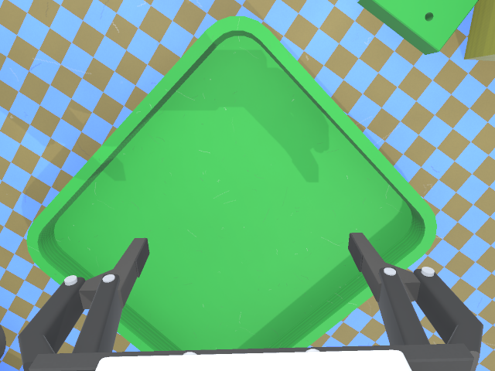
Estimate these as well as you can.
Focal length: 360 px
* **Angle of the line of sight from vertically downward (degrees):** 15
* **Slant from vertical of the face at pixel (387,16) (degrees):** 1
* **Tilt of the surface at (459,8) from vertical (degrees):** 90
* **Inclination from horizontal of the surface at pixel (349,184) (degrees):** 0
